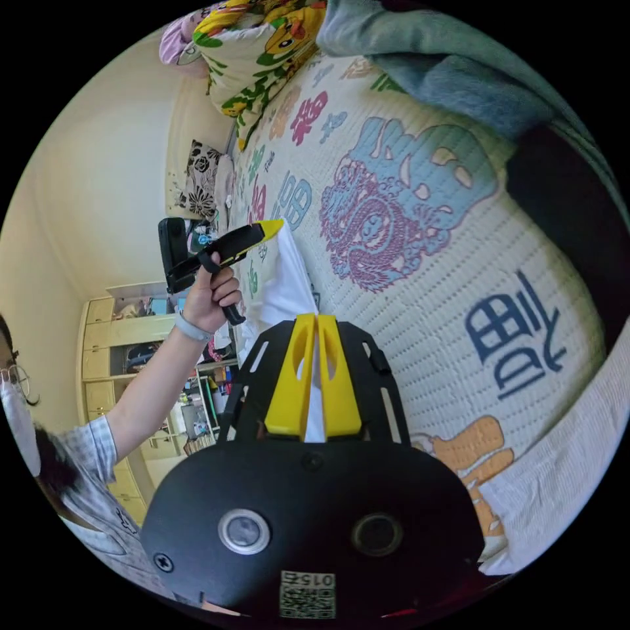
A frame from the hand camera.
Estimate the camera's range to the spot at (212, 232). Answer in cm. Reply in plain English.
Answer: From where the picture was taken, the spot at (212, 232) is about 126.7 centimetres away.
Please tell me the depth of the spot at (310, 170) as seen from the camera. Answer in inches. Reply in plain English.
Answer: Measured from the camera, the spot at (310, 170) is 8.1 inches away.
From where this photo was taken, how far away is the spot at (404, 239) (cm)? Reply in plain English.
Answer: The spot at (404, 239) has a depth from the camera of 11.9 centimetres.
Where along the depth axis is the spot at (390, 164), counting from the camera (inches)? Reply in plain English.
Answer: The distance from the camera to the spot at (390, 164) is 4.4 inches.
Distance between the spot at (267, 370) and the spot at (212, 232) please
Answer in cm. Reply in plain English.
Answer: The distance separating the spot at (267, 370) and the spot at (212, 232) is roughly 162.1 centimetres.
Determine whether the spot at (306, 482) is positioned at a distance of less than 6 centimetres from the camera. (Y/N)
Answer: Y
